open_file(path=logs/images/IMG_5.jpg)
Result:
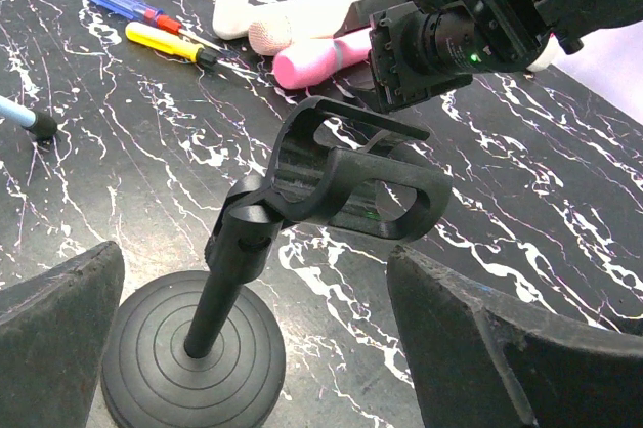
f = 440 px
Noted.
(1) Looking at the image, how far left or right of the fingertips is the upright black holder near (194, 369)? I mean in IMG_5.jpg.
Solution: Left: 4 cm
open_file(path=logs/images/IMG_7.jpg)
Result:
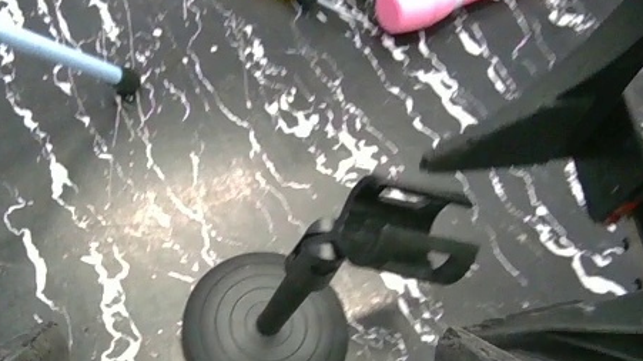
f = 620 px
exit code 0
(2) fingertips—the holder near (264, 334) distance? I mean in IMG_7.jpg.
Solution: Approx. 27 cm
